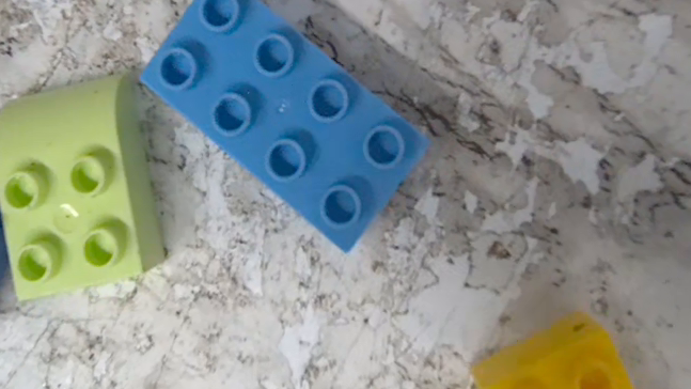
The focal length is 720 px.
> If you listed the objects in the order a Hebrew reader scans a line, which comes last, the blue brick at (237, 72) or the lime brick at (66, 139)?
the lime brick
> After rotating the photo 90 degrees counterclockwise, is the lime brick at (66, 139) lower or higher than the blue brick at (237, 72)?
lower
